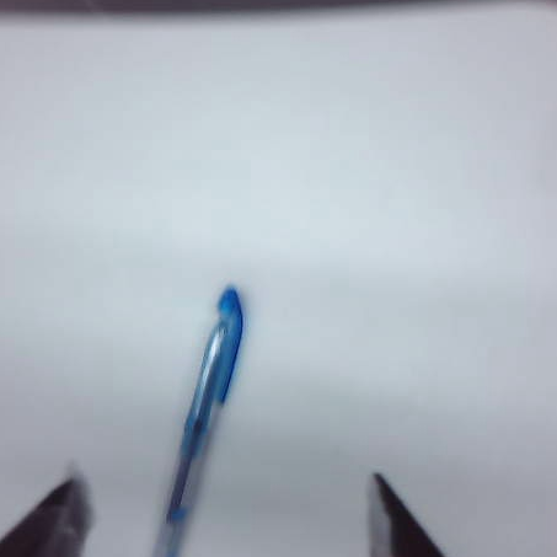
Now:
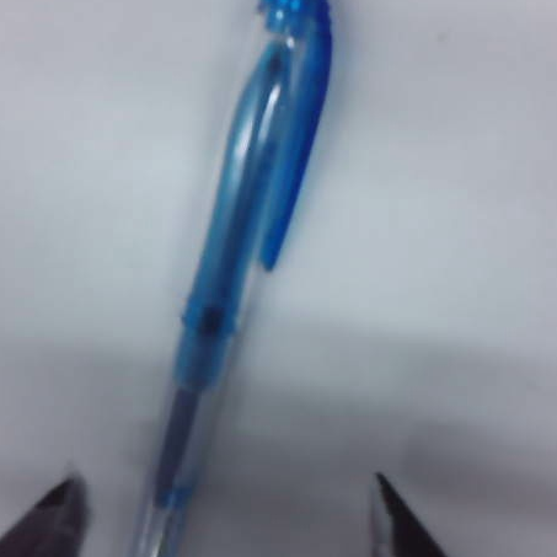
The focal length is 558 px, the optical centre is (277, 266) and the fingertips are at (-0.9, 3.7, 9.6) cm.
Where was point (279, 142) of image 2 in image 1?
[224, 354]
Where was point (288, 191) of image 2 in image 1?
[230, 368]
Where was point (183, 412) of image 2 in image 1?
[184, 468]
